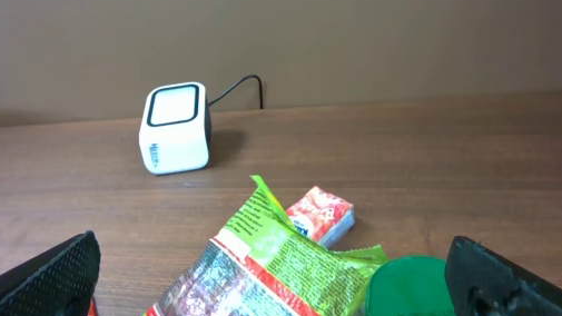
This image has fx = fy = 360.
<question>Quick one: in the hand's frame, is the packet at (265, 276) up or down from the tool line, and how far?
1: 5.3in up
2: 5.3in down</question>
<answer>2</answer>
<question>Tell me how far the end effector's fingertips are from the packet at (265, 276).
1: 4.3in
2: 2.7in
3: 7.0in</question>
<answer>3</answer>
